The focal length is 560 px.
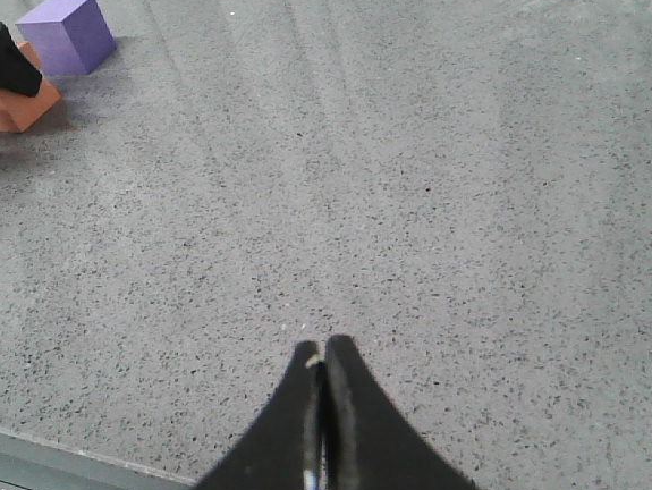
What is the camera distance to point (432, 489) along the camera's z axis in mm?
65

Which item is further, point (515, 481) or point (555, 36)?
point (555, 36)

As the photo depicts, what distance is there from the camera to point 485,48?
495mm

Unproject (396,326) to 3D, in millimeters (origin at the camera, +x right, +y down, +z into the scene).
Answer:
(39, 45, 310)

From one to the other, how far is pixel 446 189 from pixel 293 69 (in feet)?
0.75

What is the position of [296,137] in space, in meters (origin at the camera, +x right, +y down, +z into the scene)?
(-0.024, -0.087, 0.450)

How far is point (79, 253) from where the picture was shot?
39.6 centimetres

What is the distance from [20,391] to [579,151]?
38.1 cm

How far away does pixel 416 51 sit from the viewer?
0.51 metres

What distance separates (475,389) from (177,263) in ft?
0.67

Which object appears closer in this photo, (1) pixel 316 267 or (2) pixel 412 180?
(1) pixel 316 267

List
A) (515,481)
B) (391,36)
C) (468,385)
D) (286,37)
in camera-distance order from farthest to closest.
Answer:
1. (286,37)
2. (391,36)
3. (468,385)
4. (515,481)

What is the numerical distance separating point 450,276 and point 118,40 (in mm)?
511

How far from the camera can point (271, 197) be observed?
15.86 inches

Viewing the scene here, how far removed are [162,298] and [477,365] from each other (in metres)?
0.19

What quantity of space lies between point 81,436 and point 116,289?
9.9cm

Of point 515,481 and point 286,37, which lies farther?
point 286,37

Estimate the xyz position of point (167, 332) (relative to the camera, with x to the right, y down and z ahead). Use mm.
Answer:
(-94, 52, 334)

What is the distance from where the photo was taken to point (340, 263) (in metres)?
0.35

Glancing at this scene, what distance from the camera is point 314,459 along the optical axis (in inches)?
3.02

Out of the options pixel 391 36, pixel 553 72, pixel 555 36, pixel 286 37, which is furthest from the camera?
pixel 286 37

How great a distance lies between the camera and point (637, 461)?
243 mm

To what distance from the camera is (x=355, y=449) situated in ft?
0.25
